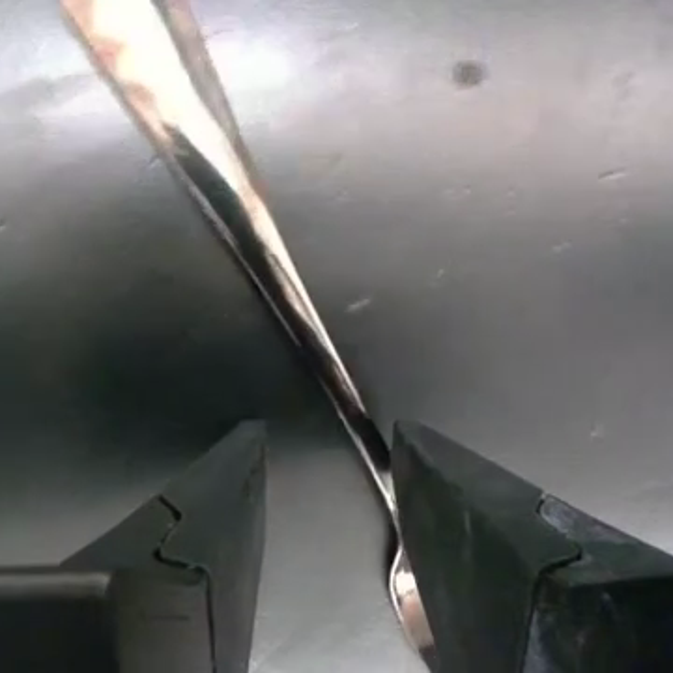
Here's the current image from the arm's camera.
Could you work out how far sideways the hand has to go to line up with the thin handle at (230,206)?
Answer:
left by 1.7 cm
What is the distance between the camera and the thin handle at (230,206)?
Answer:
10.1 cm
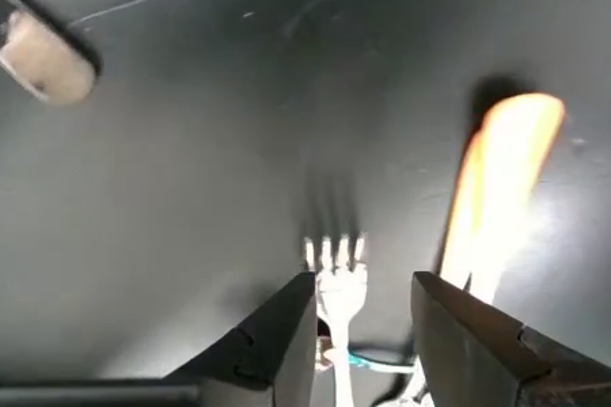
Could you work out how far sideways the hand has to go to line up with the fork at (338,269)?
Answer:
left by 0.5 cm
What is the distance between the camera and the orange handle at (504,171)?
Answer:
13.0 cm
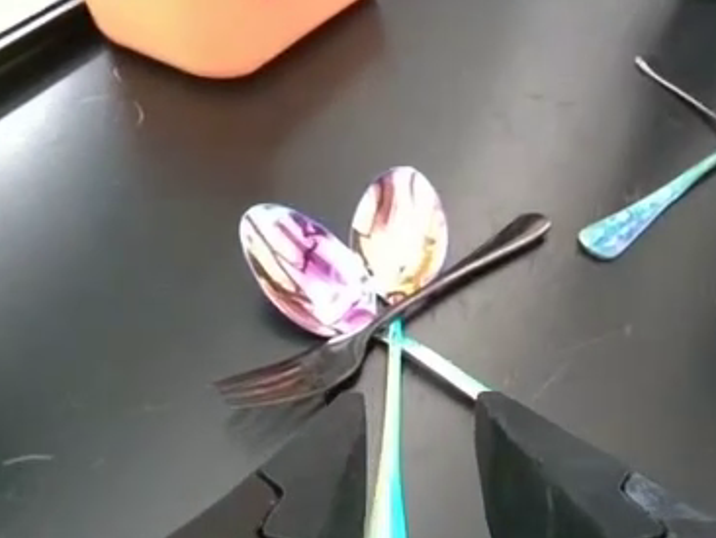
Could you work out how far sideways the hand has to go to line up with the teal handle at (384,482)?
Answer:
left by 0.4 cm
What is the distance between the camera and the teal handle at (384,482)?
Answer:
21.9 cm
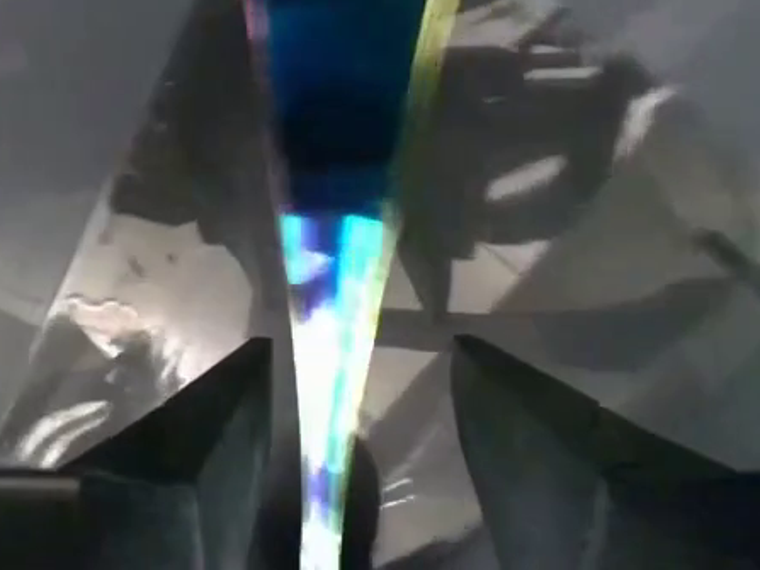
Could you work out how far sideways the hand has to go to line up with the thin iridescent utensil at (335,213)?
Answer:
left by 0.6 cm
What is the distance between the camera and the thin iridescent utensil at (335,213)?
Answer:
10.0 cm
